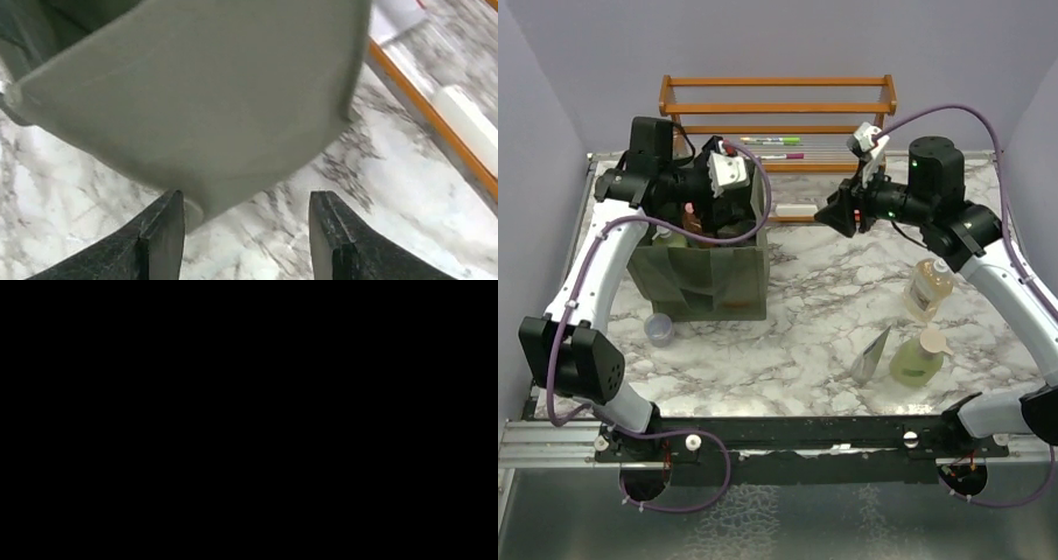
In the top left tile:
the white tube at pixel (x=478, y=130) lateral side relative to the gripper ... right
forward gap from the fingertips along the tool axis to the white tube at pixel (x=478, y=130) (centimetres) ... 21.1
